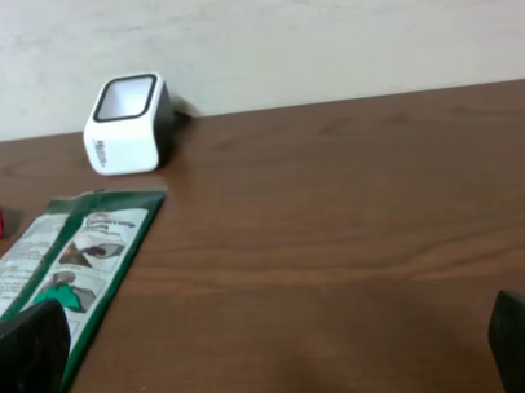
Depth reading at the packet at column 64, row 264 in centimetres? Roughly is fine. 36 cm
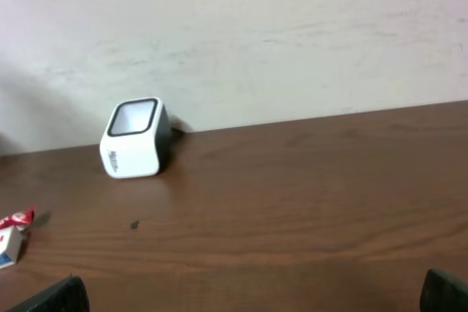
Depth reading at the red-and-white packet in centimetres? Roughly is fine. 42 cm
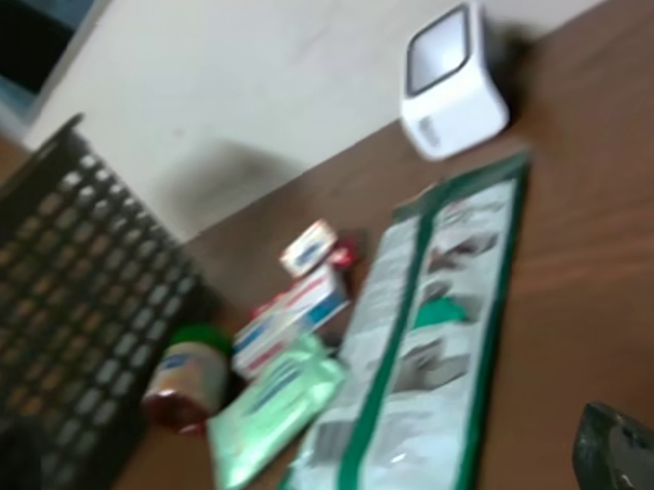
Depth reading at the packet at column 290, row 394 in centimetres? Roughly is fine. 39 cm
